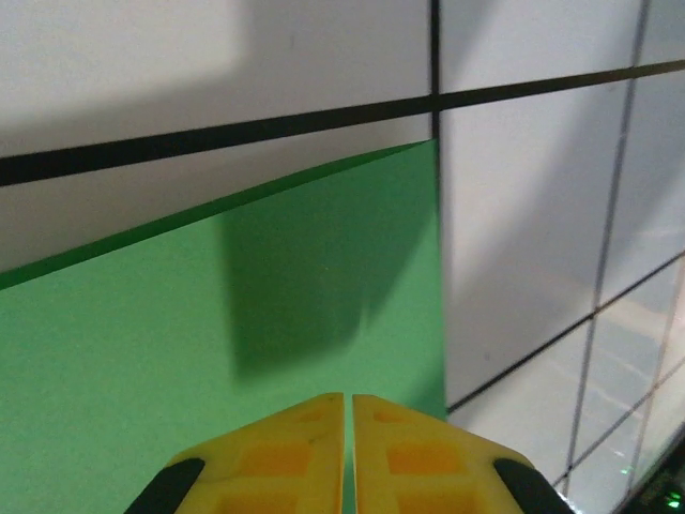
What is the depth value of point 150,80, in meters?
0.068 m
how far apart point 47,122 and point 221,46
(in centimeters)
3.0 cm
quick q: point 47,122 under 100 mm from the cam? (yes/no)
yes
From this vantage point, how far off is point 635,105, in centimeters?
15.8 cm
